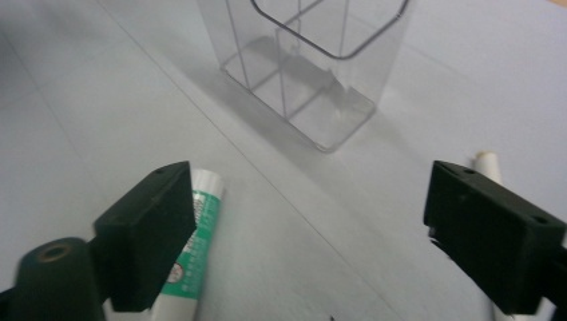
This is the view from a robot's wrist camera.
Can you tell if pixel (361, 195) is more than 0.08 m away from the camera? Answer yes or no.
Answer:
yes
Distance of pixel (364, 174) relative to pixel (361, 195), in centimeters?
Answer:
~1.6 cm
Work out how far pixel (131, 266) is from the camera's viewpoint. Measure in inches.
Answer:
~2.5 in
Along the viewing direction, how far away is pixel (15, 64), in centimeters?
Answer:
~26.9 cm
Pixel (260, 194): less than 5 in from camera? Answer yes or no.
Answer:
no
